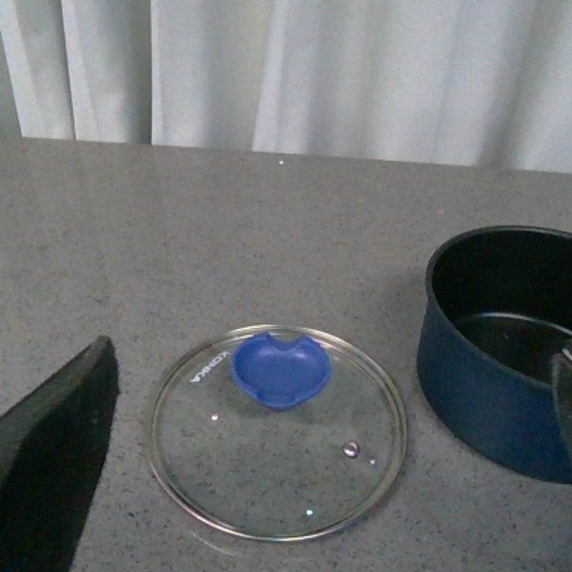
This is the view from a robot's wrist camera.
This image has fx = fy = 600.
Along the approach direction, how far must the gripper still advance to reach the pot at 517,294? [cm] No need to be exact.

The approach-axis offset between the TCP and the pot at 517,294 is 31 centimetres.

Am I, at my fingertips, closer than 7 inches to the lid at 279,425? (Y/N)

N

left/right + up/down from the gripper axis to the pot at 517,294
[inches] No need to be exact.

The sideways and vertical offset from the gripper's axis to the pot at 517,294 is 7 inches to the right and 8 inches down.

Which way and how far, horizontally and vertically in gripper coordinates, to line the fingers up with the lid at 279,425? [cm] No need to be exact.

To line the gripper up with the lid at 279,425 in its own frame, it should move 1 centimetre to the left and 23 centimetres down.

